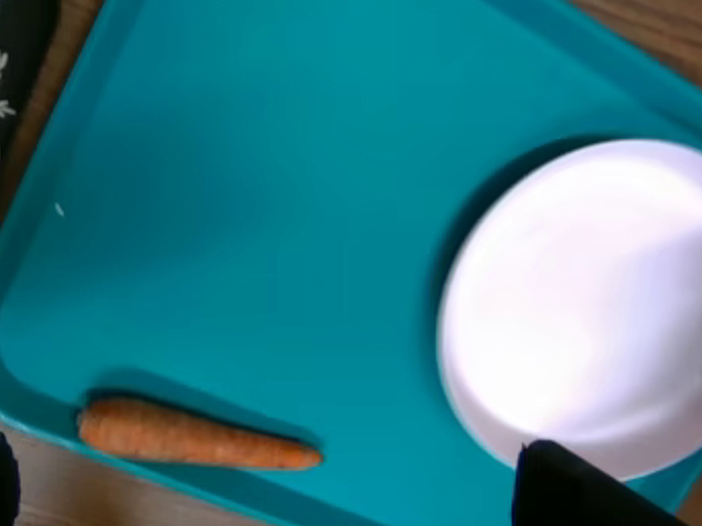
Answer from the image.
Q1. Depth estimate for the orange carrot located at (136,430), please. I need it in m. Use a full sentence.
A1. From the look of it, the orange carrot is 0.327 m from the camera.

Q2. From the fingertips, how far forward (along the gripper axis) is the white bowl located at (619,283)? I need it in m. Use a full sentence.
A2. Along the gripper's pointing direction, the white bowl lies ahead of the fingertips by 0.242 m.

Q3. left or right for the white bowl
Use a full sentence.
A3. Horizontally, the white bowl is offset from the gripper to the right.

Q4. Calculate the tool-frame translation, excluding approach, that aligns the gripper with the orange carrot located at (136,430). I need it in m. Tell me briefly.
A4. Go 0.064 m to the left and 0.160 m down.

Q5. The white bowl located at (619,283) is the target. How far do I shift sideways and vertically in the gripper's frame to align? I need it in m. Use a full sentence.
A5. Move the gripper 0.192 m to the right and 0.113 m down.

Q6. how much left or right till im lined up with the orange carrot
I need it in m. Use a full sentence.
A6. Laterally, the orange carrot lies away from the gripper tips by 0.064 m to the left.

